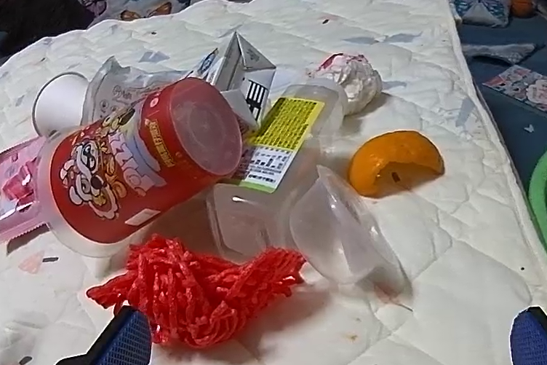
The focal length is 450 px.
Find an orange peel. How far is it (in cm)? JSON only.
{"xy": [397, 163], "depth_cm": 29.1}
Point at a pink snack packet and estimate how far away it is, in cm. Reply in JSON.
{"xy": [15, 189], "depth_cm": 30.9}
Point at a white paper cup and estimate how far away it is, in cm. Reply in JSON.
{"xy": [59, 101], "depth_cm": 35.7}
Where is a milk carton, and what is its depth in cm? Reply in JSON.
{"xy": [248, 72], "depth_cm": 28.5}
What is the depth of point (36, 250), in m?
0.282
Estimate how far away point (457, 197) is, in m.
0.294
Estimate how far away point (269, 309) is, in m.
0.235
